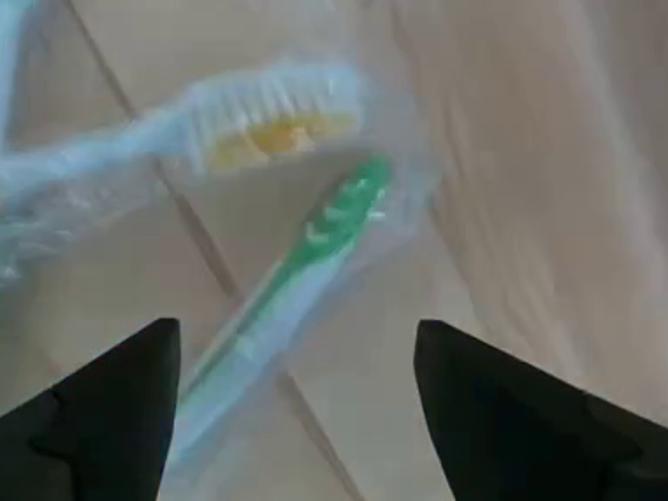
Between the point at (146, 23) and the point at (464, 257), which is further from where the shot was taken?
The point at (464, 257)

Between the point at (162, 424) and the point at (436, 74), which is further from where the shot was taken?
The point at (436, 74)

Between the point at (20, 162) and the point at (656, 29), which is further from where the shot was taken?
The point at (656, 29)

